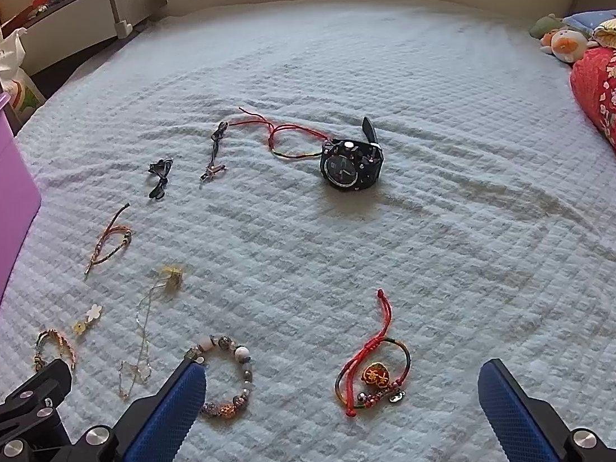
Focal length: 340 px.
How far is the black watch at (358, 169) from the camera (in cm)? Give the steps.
Real size ≈ 6.0 cm
Opposite edges: (340, 139), (369, 188)
Size in the image = √((369 − 340)² + (188 − 139)²) = 57 px
Distance from the camera = focal length × real size ÷ size in the image = 340 × 6.0 ÷ 57 = 35.8 cm
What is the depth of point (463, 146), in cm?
41.5
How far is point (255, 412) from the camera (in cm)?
23.7
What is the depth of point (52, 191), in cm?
38.1
